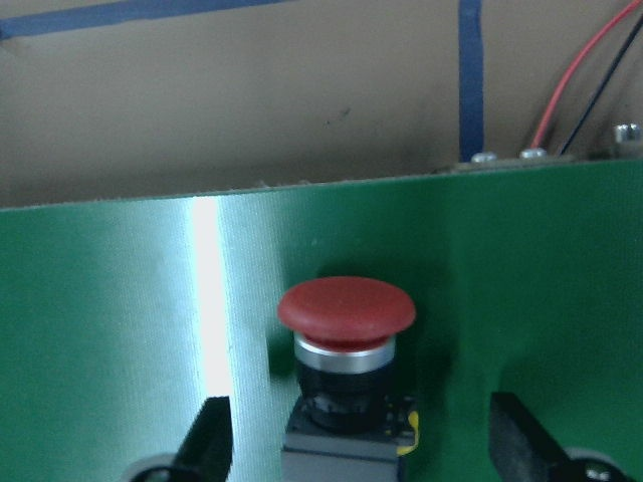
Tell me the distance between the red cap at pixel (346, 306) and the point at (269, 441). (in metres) 0.066 m.
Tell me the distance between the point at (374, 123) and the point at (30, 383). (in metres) 0.178 m.
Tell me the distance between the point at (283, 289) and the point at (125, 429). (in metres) 0.084 m.
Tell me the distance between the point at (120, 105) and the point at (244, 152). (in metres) 0.068 m.
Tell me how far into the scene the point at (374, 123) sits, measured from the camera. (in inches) 8.4 in.
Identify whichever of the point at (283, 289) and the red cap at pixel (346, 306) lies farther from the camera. The point at (283, 289).
